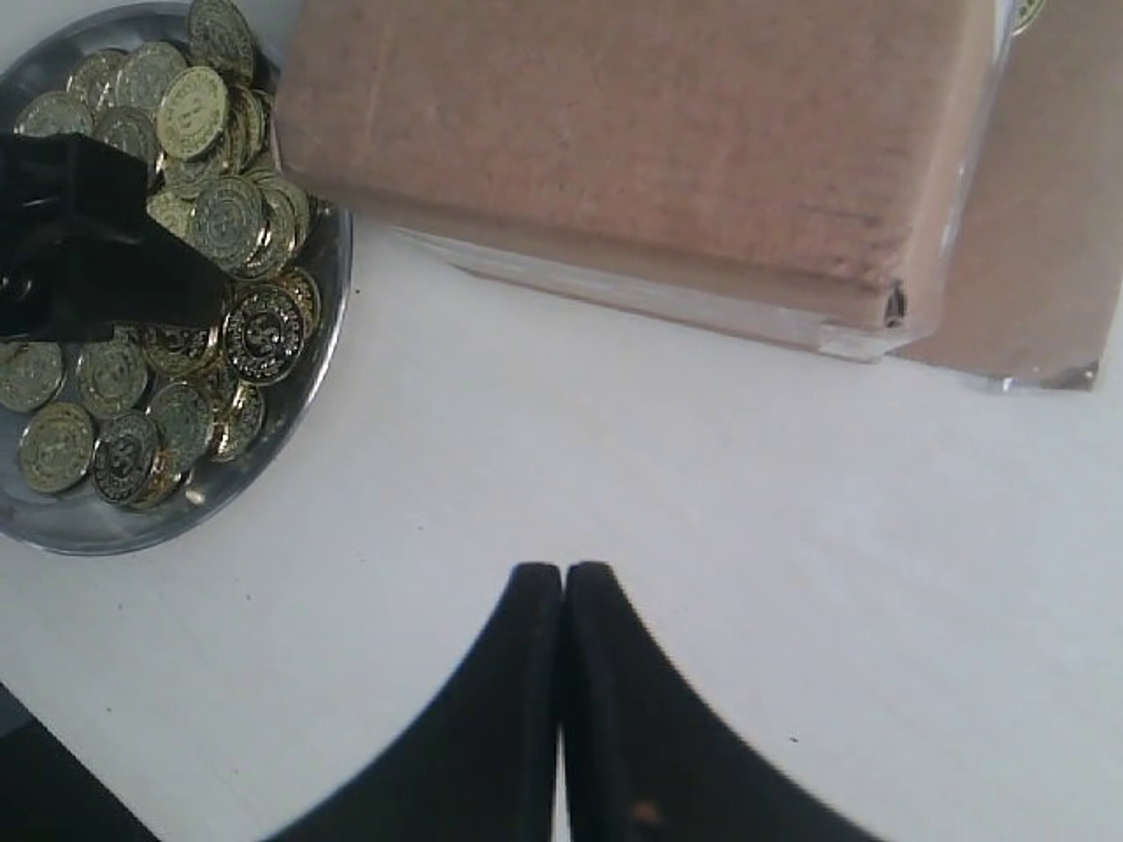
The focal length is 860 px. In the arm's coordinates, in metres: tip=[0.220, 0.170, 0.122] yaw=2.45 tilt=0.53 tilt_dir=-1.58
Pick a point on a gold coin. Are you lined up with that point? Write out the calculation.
Gold coin: at (193, 113)
Where the gripper would land: (712, 522)
Offset right in the image ≈ -0.190 m
Offset up in the image ≈ 0.139 m
Image right, in the arm's axes = (cos(yaw), sin(yaw)) = (cos(2.45), sin(2.45)) = (-0.770, 0.638)
Image up, in the arm's axes = (-sin(yaw), cos(yaw)) = (-0.638, -0.770)
Move = offset right × image right + offset up × image up = -0.190 × (-0.770, 0.638) + 0.139 × (-0.638, -0.770) = (0.058, -0.228) m
Goal = tip + move = (0.220, 0.170) + (0.058, -0.228) = (0.278, -0.058) m
Distance to move = √(0.058² + (-0.228)²) = 0.235 m
Lined up (within 0.02 m)? 0.235 ≥ 0.02, so no
